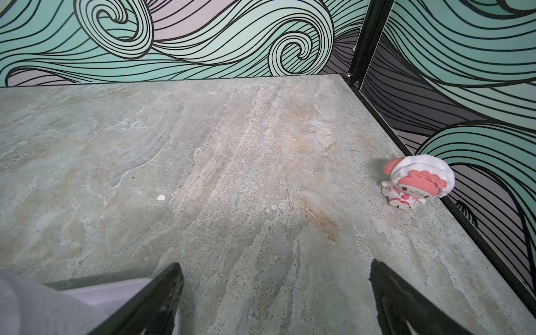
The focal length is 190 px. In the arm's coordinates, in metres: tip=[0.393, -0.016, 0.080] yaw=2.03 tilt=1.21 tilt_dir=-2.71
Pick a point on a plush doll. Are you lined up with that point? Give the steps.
Plush doll: at (421, 173)
Going straight down, the gripper lands at: (267, 300)
Offset right in the image ≈ 0.135 m
Offset up in the image ≈ 0.082 m
Image right, in the arm's axes = (cos(yaw), sin(yaw)) = (cos(2.03), sin(2.03)) = (-0.443, 0.896)
Image up, in the arm's axes = (-sin(yaw), cos(yaw)) = (-0.896, -0.443)
Move = offset right × image right + offset up × image up = 0.135 × (-0.443, 0.896) + 0.082 × (-0.896, -0.443) = (-0.133, 0.085) m
Target = tip + move = (0.393, -0.016) + (-0.133, 0.085) = (0.260, 0.069) m
Distance to move = √((-0.133)² + 0.085²) = 0.158 m
Lined up (within 0.02 m)? 0.158 ≥ 0.02, so no
